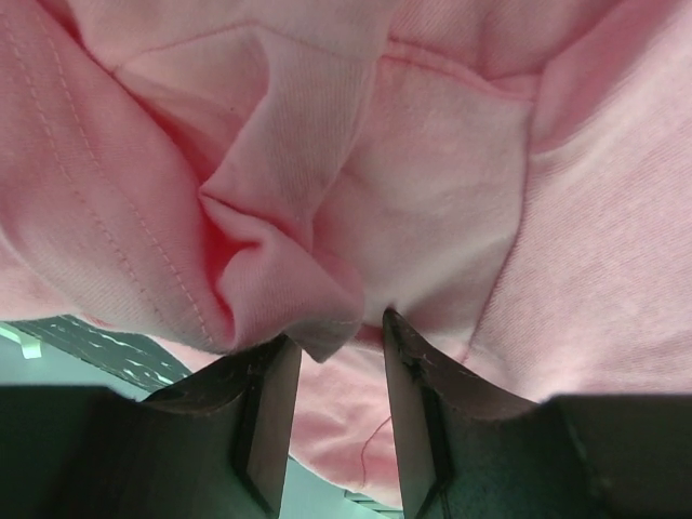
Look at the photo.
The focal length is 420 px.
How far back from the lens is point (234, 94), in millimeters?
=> 82 mm
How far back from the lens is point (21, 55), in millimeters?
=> 76 mm
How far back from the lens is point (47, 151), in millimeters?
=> 79 mm
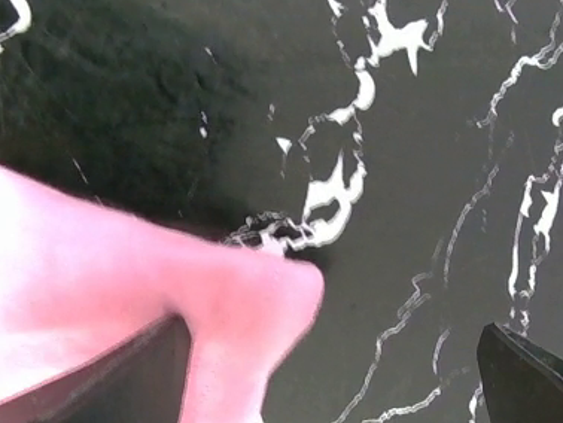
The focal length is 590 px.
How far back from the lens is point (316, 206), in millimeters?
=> 166 mm
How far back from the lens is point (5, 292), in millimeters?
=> 129 mm
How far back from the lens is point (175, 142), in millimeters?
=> 146 mm
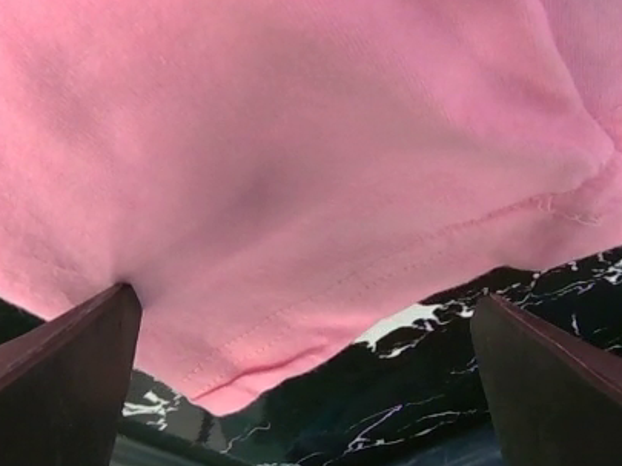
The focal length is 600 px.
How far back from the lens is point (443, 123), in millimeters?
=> 118 mm
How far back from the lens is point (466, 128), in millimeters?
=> 119 mm
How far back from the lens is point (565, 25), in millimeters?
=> 114 mm
